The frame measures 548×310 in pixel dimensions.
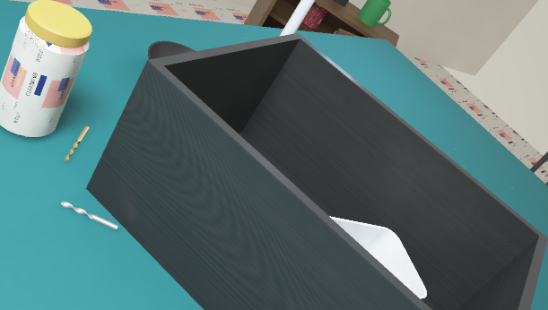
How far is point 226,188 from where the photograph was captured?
51.7 centimetres

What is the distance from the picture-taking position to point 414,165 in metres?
0.730

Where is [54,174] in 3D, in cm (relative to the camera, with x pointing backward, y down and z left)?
(-60.2, 2.0, 22.7)

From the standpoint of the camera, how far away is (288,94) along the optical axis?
2.600ft

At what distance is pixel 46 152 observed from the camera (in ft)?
2.029

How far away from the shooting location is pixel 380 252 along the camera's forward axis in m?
0.727

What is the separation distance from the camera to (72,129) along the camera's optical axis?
26.25 inches

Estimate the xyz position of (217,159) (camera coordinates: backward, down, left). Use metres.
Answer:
(-0.514, 0.004, 0.050)

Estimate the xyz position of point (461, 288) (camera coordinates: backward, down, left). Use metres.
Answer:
(-0.743, 0.171, -0.238)

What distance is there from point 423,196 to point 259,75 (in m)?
0.258

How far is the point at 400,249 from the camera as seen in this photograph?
0.702m

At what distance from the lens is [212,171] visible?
520 mm

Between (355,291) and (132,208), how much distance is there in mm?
241

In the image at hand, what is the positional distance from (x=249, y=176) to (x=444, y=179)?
1.035 ft

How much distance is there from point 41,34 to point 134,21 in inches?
15.80

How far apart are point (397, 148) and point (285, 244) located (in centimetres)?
28.9

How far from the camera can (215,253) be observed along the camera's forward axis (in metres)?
0.543
